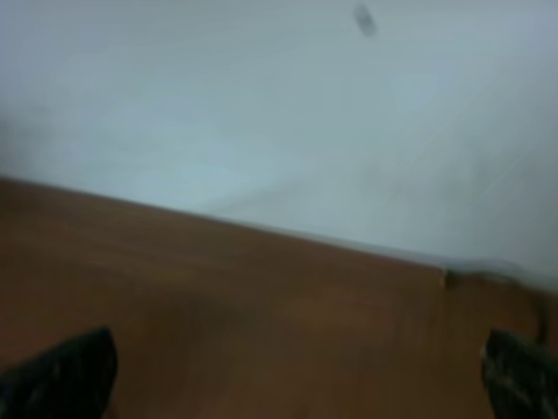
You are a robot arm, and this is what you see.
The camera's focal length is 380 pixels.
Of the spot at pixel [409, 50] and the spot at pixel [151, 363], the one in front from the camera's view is the spot at pixel [409, 50].
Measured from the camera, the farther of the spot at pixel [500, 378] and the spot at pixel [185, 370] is the spot at pixel [185, 370].
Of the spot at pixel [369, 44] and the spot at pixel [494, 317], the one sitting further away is the spot at pixel [494, 317].
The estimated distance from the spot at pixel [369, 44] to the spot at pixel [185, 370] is 44 cm.
